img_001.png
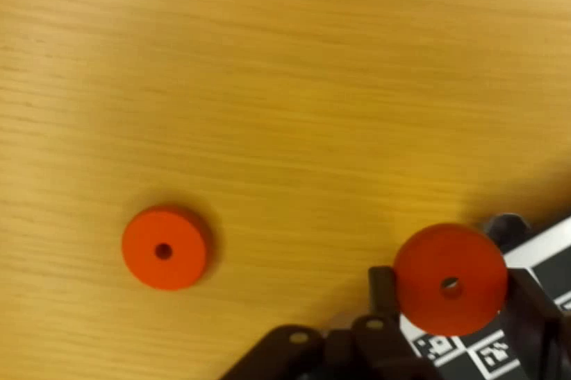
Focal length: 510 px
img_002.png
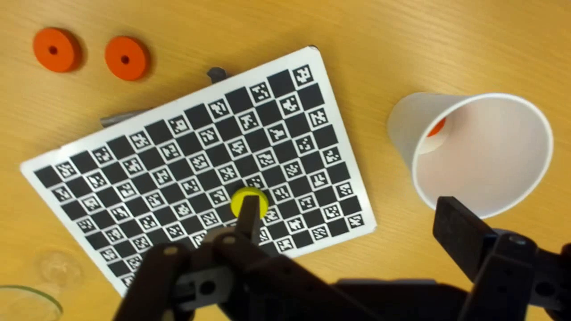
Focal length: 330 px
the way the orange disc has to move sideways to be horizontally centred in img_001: left.
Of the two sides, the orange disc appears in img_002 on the left.
